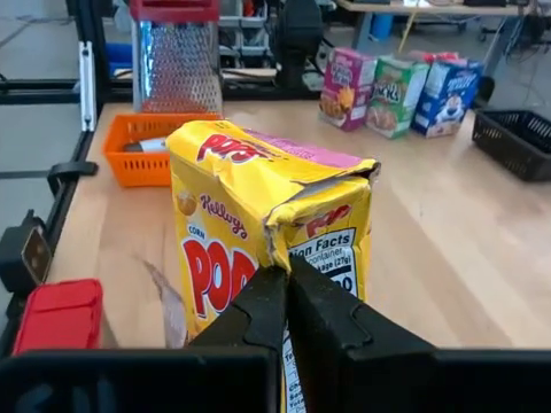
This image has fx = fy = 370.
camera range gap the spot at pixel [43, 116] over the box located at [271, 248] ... 230.0 cm.
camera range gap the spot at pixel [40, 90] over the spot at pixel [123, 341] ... 34.0 cm.
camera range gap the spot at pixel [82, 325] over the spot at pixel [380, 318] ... 15.3 cm.
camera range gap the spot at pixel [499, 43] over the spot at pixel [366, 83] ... 235.9 cm.
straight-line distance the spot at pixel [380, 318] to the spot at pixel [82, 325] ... 21.5 cm.
